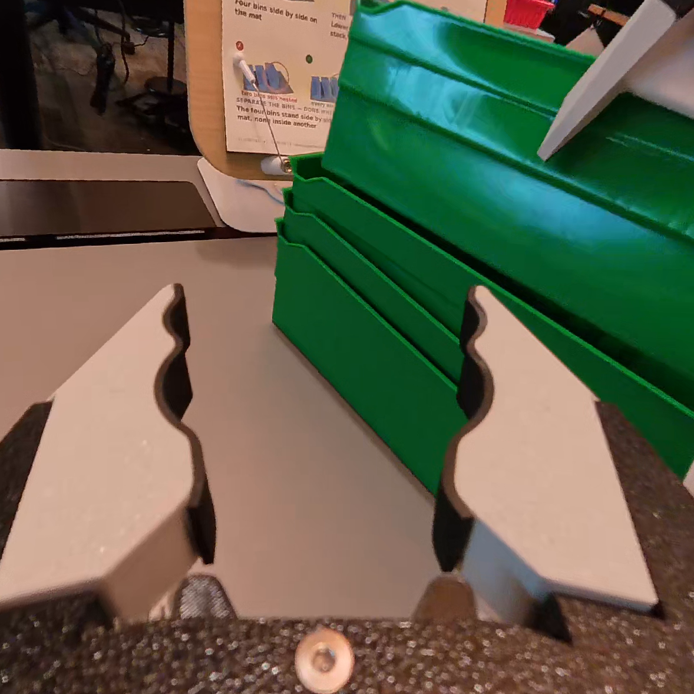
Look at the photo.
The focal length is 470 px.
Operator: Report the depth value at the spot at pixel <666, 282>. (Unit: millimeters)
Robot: 205
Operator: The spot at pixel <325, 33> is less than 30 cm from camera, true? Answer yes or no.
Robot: no
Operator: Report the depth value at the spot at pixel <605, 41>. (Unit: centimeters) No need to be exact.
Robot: 310
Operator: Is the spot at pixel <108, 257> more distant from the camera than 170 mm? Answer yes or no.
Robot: yes
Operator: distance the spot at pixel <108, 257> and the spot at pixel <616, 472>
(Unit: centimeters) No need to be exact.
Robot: 45
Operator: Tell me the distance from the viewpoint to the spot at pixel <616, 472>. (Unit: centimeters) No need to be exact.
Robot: 8
